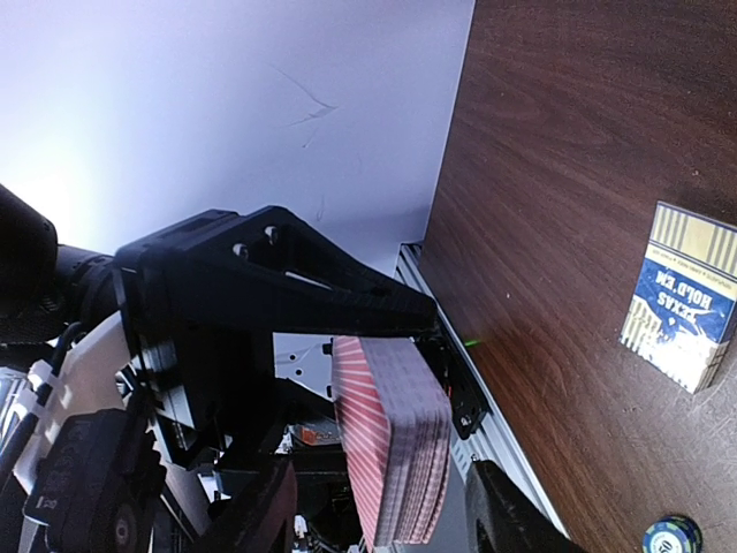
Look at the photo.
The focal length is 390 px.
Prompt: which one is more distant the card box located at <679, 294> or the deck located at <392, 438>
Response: The card box.

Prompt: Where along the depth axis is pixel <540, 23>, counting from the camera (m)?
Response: 0.281 m.

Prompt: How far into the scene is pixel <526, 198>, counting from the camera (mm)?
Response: 331 mm.

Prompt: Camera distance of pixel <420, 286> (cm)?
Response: 56.5 cm.

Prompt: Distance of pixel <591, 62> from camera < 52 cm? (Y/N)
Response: Y.

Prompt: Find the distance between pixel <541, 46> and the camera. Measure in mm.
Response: 285 mm.

